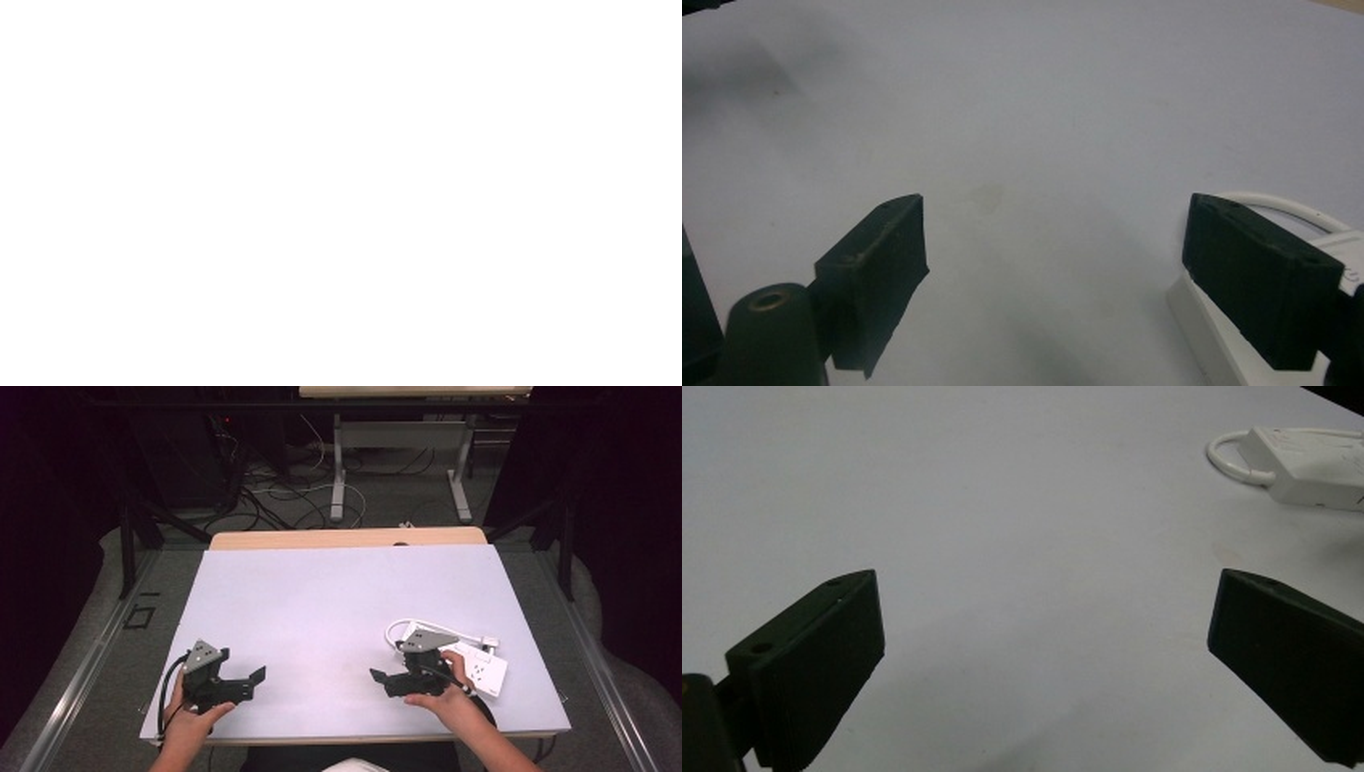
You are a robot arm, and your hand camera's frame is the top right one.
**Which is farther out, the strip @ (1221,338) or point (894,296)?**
the strip @ (1221,338)

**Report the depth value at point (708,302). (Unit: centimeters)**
16.8 cm

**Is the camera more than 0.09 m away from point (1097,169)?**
yes

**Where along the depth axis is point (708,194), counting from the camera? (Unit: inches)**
8.3 in

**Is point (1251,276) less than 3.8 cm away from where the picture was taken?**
no

